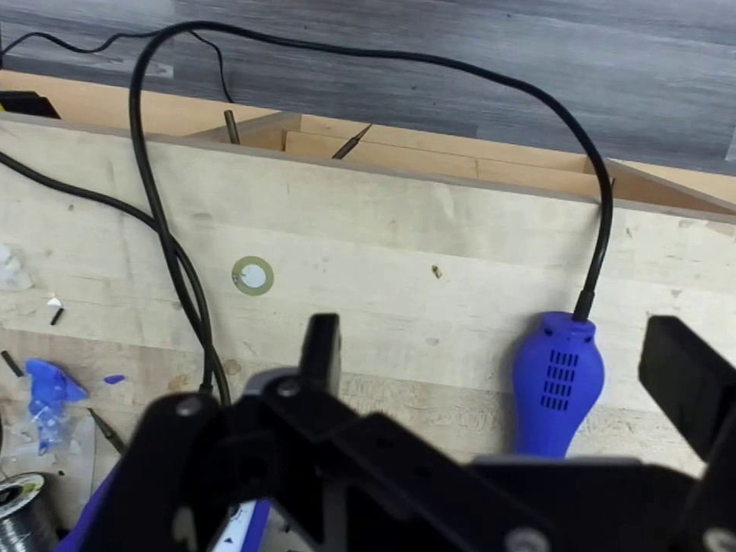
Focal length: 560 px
**how far away is the spot at column 260, row 526 from the camera in this shot**
0.339 m

**How far is point column 644, row 38 from me, looking through this camera?**
1.152 m

**please estimate depth for the solder spool at column 8, row 509**
0.382 m

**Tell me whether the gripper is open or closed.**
The gripper is open, with its two black fingers spread apart.

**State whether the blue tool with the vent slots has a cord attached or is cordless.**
It has a black cord attached to its end.

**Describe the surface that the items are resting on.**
They are on a light-coloured wooden work surface with some stains and marks.

